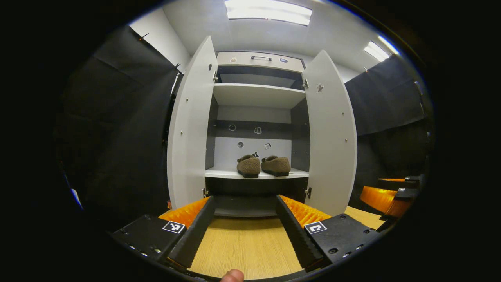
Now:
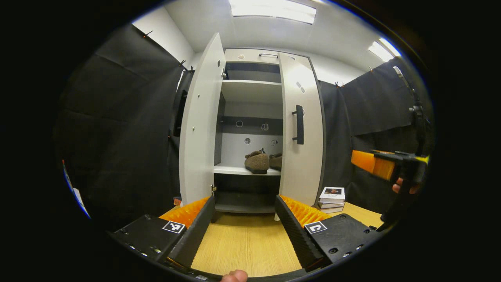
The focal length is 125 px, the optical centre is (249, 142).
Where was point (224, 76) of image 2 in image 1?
[215, 80]
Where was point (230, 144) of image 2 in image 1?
[223, 148]
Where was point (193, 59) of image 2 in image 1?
[188, 63]
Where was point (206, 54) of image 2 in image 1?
[196, 58]
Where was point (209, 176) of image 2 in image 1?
[200, 180]
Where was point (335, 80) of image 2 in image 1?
hidden
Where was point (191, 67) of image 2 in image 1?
[185, 70]
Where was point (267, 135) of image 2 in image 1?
[260, 139]
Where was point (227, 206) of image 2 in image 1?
[220, 210]
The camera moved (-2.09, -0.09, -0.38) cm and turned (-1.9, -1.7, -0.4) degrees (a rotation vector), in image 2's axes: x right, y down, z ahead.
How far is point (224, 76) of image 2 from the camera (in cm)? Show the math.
Same point in image 1: (215, 80)
Lens distortion: too large to triangulate
Depth ≈ 52.4 cm
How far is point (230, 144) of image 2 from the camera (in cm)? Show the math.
Same point in image 1: (223, 148)
Lens distortion: small
With the camera's turn undone = (223, 148) rotated by (1.9, 1.7, 0.4) degrees = (227, 144)
Parallax in x = 227 − 230 = -3 px, too small to triangulate
Depth ≈ 74.0 cm
